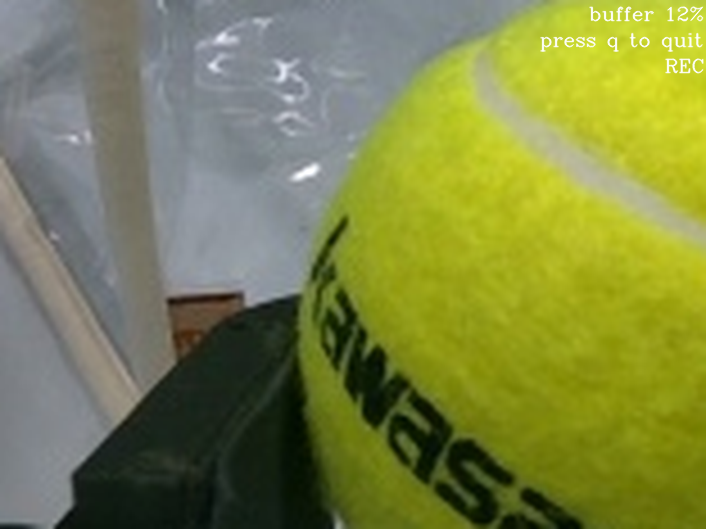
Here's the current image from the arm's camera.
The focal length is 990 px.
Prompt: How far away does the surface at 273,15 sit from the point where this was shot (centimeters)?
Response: 43.4 centimeters.

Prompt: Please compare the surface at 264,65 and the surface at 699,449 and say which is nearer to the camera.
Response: The surface at 699,449.

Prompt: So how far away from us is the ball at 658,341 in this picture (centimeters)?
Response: 6.0 centimeters.

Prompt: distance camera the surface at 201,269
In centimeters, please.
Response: 32.9 centimeters.

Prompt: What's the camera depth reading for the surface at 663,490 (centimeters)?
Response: 5.9 centimeters.

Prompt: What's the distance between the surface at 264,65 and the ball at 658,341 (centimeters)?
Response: 36.2 centimeters.

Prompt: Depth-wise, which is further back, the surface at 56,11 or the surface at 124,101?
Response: The surface at 56,11.

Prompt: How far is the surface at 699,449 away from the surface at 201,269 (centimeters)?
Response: 27.9 centimeters.

